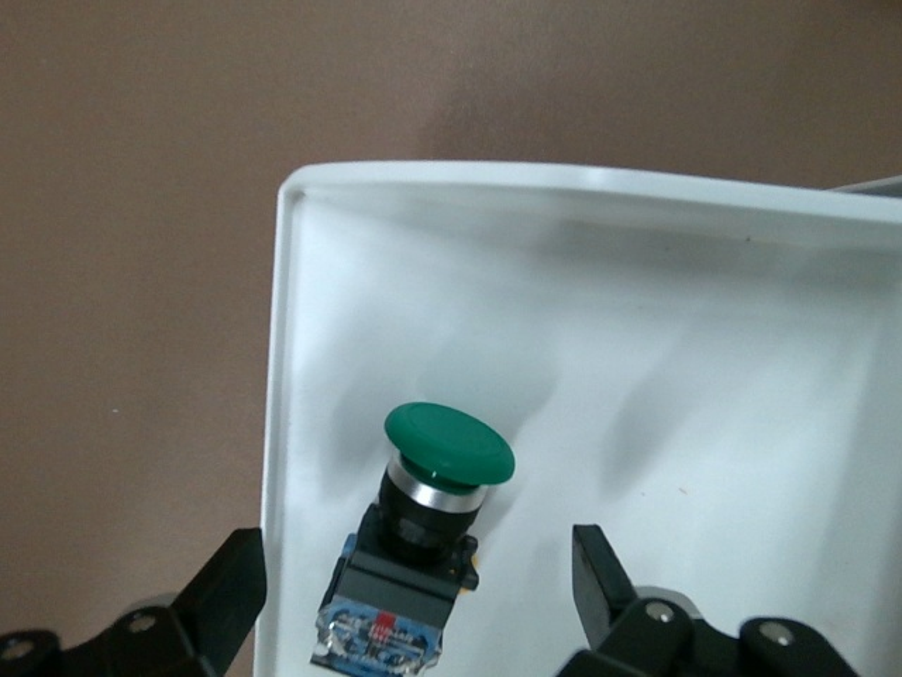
- Horizontal and vertical move so the jaws point at the drawer at (706, 326)?
[1] 9.8cm right, 6.1cm up [2] 9.8cm left, 6.1cm up [3] 9.8cm right, 6.1cm down [4] 9.8cm left, 6.1cm down
- 1
- Depth to the drawer at (706, 326), please.
[1] 9.7cm [2] 18.8cm [3] 36.4cm [4] 5.0cm
- 2
